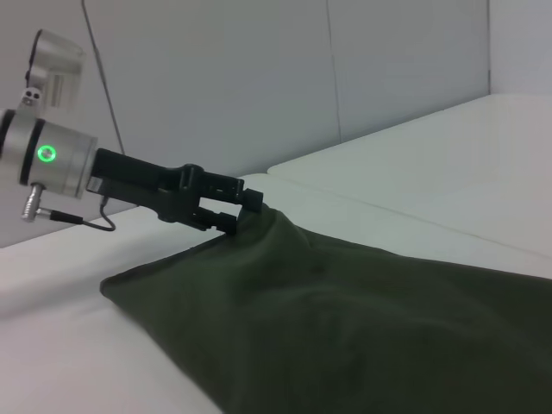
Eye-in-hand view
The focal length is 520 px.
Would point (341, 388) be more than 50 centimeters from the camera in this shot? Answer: No
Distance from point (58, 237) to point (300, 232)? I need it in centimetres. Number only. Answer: 34.0
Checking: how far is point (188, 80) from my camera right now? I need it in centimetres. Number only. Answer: 77.7
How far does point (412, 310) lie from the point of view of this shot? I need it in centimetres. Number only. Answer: 39.6
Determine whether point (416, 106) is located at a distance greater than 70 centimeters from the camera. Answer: Yes
